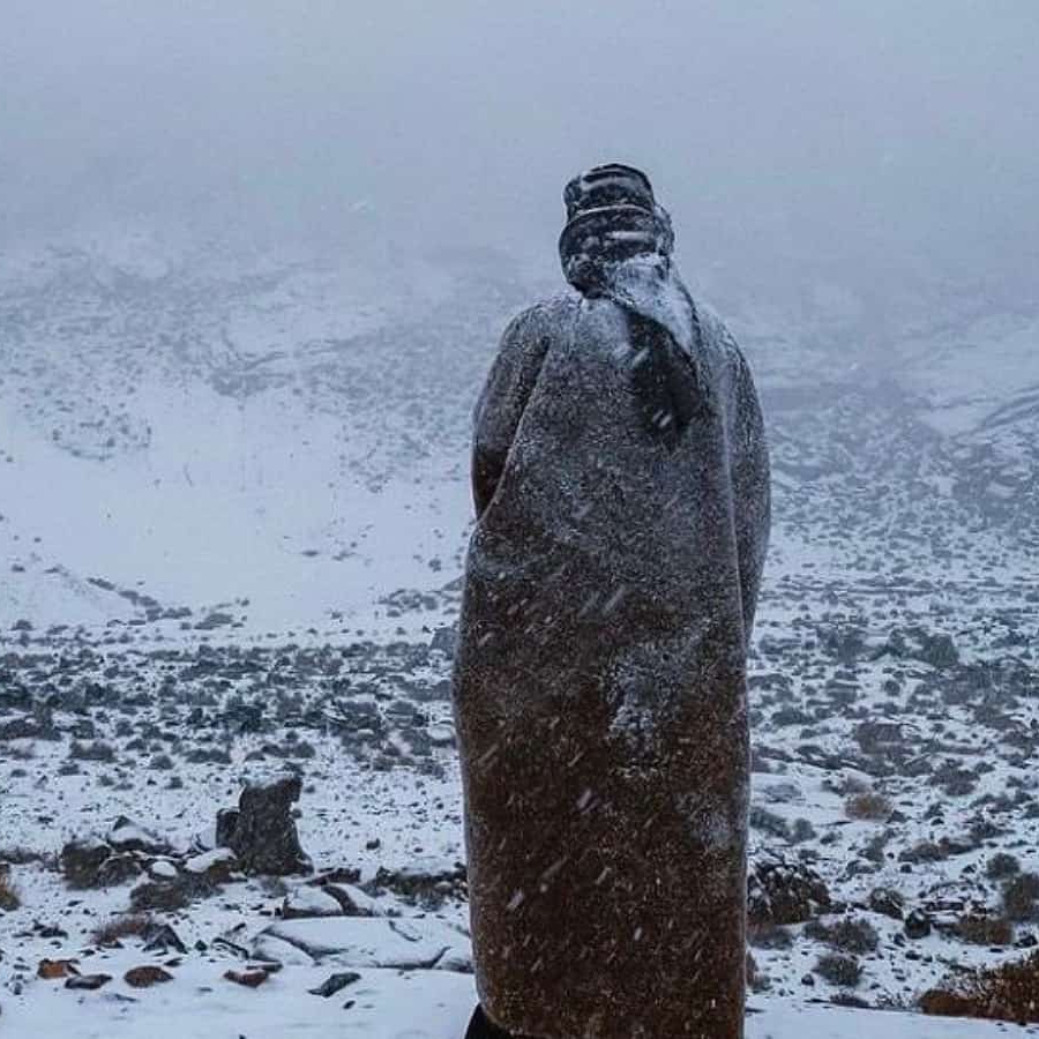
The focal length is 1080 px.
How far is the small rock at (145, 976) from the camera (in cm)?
384.8
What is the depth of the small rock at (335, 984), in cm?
383.2
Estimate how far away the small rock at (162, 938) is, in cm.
499.2
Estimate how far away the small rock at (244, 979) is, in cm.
389.1
